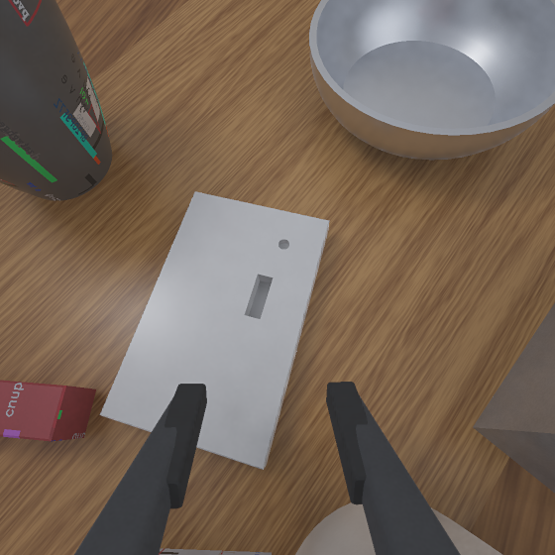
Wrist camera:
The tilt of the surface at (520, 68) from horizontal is 54°.
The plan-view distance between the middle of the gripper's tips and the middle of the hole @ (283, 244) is 0.07 m.
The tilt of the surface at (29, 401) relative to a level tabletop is 0°.
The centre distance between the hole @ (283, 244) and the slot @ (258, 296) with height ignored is 0.03 m.
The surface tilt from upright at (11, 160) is 10°.
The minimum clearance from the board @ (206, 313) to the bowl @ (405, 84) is 0.04 m.
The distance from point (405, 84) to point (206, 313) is 0.17 m.
